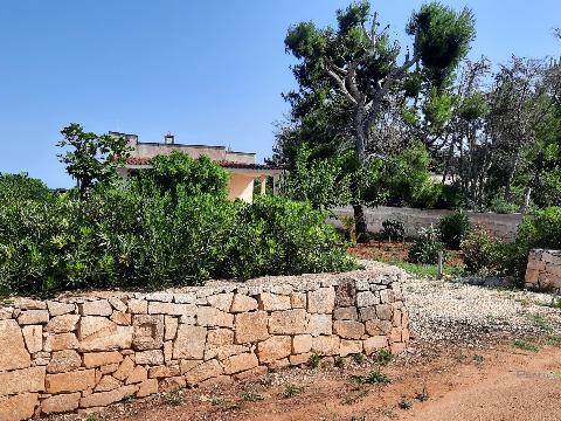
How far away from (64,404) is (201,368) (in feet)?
3.96

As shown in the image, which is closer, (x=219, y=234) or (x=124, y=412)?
(x=124, y=412)

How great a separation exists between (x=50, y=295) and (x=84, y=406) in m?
0.93

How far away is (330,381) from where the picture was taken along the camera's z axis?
578cm

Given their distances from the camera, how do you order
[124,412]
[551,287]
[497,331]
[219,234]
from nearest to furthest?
[124,412], [219,234], [497,331], [551,287]

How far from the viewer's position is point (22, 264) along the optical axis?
481cm

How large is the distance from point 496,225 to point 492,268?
823 cm

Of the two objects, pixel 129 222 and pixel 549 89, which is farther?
pixel 549 89

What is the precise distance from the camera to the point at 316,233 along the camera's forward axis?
6768 millimetres

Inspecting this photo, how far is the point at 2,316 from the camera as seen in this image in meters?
4.50

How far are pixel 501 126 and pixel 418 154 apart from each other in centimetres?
526

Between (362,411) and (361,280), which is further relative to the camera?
(361,280)

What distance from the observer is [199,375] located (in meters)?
5.45

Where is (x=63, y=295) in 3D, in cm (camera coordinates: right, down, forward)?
(-176, 69, 491)

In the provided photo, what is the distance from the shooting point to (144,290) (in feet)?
17.5

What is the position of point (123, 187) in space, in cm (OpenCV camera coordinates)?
(-224, -32, 862)

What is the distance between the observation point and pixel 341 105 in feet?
84.6

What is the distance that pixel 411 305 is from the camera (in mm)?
9576

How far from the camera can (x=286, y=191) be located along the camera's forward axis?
15660 mm

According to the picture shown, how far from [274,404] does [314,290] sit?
4.42ft

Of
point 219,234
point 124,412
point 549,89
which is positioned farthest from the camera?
point 549,89

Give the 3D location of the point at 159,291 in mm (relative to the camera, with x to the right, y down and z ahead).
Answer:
(-1063, 713, 5318)

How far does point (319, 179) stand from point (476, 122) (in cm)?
1521
